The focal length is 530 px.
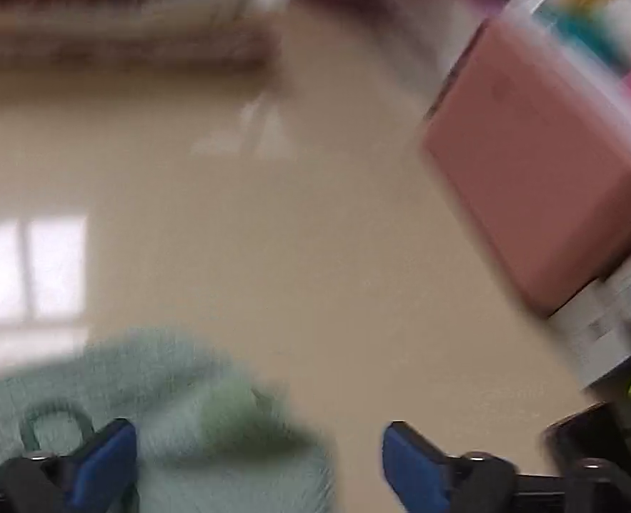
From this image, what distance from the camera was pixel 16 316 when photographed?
215 millimetres

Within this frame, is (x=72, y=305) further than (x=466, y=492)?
Yes

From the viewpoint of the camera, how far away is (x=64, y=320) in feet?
0.73

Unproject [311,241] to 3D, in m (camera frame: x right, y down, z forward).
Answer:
(-0.002, -0.008, 0.310)

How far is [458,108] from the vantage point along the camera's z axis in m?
0.38

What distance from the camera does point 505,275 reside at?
0.36 m

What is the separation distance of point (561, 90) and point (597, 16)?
0.310 feet

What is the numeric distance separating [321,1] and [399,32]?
94mm

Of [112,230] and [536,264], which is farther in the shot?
[536,264]

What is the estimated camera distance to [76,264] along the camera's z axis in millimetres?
244

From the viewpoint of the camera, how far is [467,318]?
321 millimetres

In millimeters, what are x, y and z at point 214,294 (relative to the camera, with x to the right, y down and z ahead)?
(-50, 19, 264)

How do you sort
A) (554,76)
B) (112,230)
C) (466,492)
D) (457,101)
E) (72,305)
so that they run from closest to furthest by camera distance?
(466,492)
(72,305)
(112,230)
(554,76)
(457,101)

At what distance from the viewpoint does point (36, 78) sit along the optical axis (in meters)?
0.31

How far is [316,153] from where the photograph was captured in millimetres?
364

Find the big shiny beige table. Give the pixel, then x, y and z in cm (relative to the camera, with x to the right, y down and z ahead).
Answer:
[174, 172], at (-8.2, -5.0, 30.4)

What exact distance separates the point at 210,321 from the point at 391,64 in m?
0.35

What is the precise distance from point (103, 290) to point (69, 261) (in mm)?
24

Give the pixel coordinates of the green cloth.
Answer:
(216, 465)
